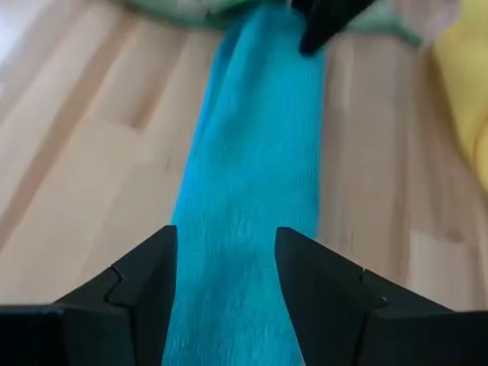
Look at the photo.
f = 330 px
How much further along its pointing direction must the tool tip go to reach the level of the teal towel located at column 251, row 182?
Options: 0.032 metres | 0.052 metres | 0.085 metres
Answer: 0.085 metres
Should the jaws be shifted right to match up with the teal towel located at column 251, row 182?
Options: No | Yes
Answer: Yes
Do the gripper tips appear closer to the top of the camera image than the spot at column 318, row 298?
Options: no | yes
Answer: yes
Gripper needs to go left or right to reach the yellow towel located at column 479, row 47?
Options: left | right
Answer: right
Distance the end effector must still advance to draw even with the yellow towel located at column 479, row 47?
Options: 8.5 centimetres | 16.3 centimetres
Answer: 16.3 centimetres
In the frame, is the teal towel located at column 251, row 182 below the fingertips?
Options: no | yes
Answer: no
